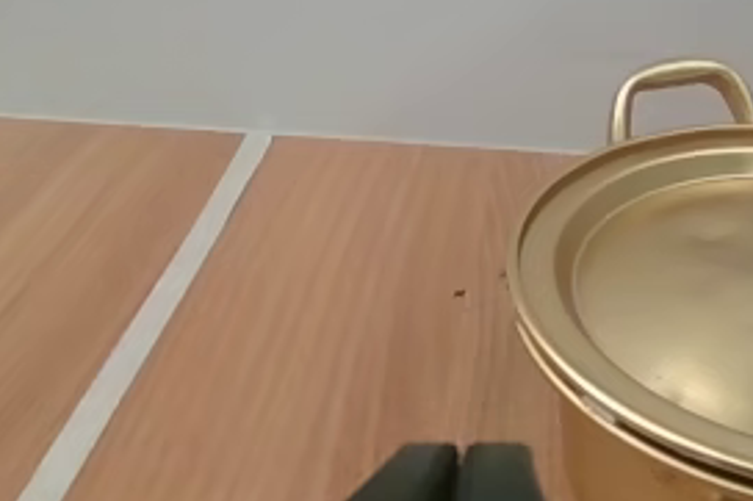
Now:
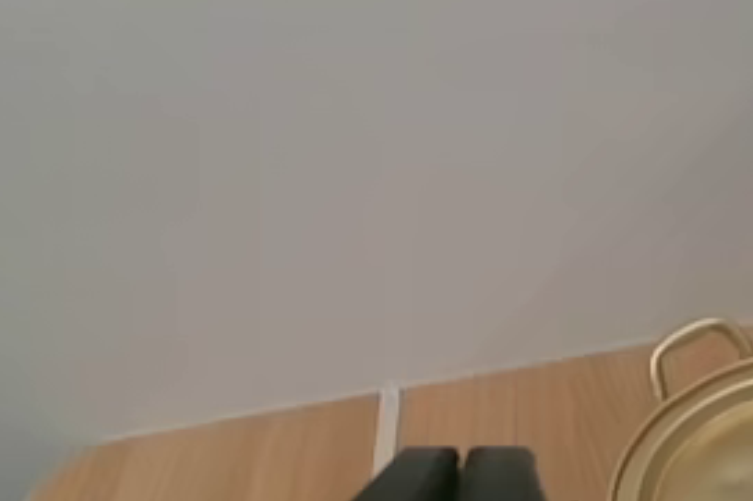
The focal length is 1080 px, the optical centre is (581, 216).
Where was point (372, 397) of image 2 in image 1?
[233, 136]
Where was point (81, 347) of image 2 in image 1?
out of view
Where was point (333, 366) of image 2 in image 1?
[194, 79]
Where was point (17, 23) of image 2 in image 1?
out of view
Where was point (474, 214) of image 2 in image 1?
out of view
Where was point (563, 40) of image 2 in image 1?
out of view
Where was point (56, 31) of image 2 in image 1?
out of view
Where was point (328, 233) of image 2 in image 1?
out of view
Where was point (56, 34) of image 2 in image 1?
out of view
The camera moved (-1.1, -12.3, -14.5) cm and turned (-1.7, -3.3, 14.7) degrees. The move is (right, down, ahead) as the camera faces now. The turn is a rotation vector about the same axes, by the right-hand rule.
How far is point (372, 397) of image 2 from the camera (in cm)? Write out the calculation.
Same point in image 1: (233, 136)
Lens distortion: small
With the camera's turn undone = (233, 136) rotated by (1.7, 3.3, -14.7) degrees = (287, 187)
Disparity in y = 187 - 397 = -210 px
Pixels from centre = 187 - 216 = -29 px
Depth = (focal length * move down - pixels from centre * move ahead) / disparity = (1080 * (-12.3) - (-29) * (-14.5)) / (-210) = (-13284 - 420.5) / (-210) = -13704.5 / (-210) = 65.3 cm
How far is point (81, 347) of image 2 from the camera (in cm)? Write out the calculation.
Same point in image 1: out of view, so can't triangulate
Depth by eye: about 61.9 cm
